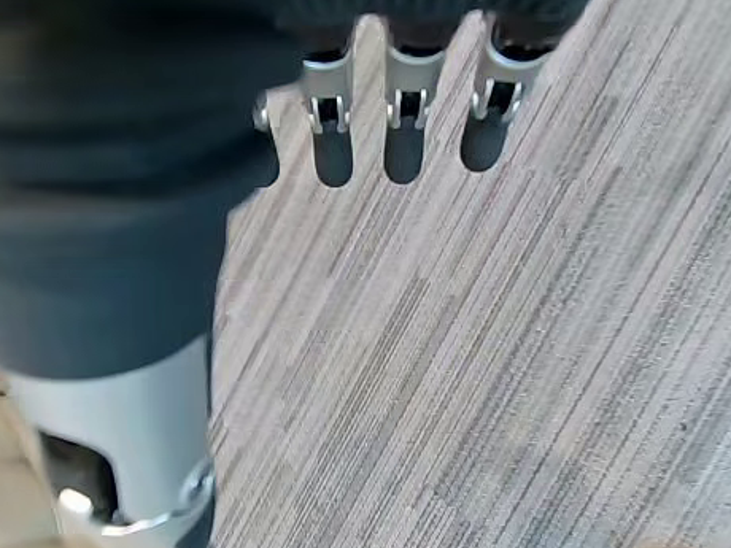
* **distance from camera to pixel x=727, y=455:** 22 in
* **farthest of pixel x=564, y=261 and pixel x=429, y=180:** pixel x=429, y=180
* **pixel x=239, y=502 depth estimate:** 34 in
